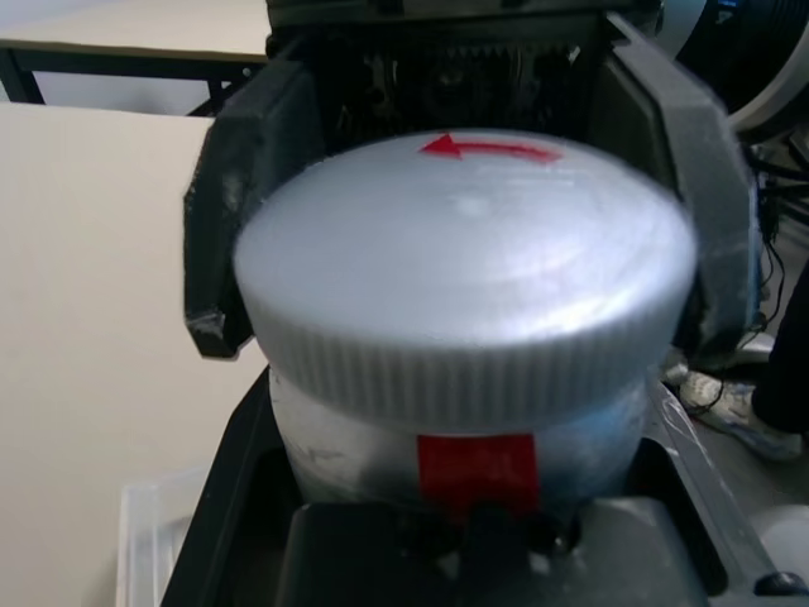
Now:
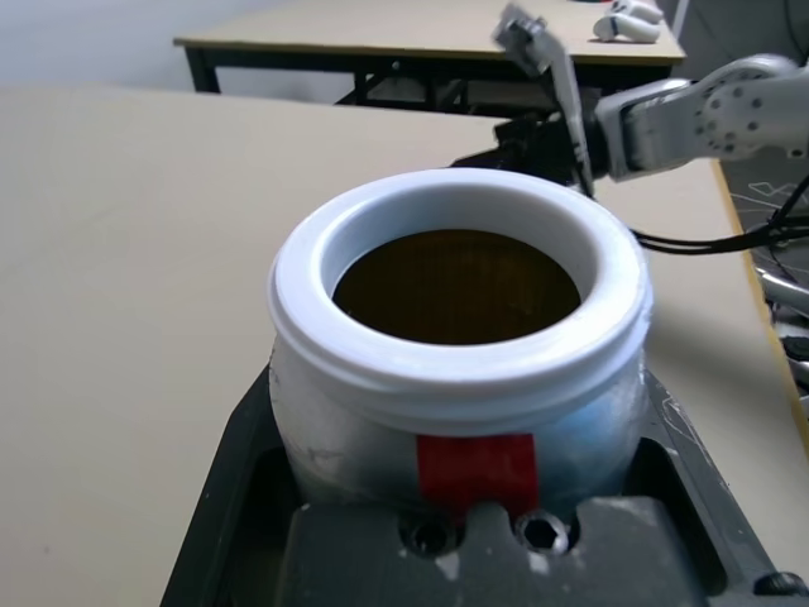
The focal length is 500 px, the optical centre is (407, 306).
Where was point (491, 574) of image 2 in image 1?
on the gripper
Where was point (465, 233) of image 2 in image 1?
moved
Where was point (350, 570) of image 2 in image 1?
on the gripper
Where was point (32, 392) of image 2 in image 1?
out of view
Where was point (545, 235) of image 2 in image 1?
moved
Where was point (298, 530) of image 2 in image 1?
on the gripper
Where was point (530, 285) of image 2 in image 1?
moved
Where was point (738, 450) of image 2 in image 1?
hidden
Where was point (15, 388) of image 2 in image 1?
out of view
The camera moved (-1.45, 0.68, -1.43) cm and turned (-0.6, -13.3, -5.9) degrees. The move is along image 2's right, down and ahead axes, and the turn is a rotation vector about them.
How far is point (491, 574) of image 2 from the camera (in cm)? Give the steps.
Same point in image 1: it moves with the camera, so can't triangulate
Depth ~ 5.4 cm
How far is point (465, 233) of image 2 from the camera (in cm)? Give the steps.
Same point in image 1: it moved, so can't triangulate
Depth ~ 9.2 cm
